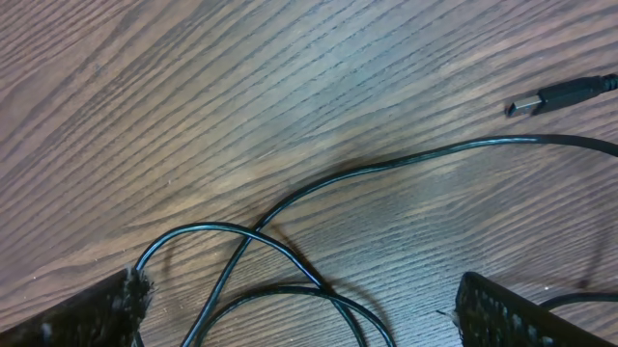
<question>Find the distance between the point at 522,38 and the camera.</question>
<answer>166 millimeters</answer>
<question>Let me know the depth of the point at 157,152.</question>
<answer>204 millimeters</answer>
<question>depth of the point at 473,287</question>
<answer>87 millimeters</answer>
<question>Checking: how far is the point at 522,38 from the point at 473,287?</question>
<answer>148 millimeters</answer>
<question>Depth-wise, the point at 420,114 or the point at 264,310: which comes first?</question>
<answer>the point at 420,114</answer>
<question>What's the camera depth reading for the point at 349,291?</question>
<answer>198 millimeters</answer>
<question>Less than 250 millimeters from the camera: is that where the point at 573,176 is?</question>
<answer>yep</answer>
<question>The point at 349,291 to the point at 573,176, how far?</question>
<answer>143 millimeters</answer>
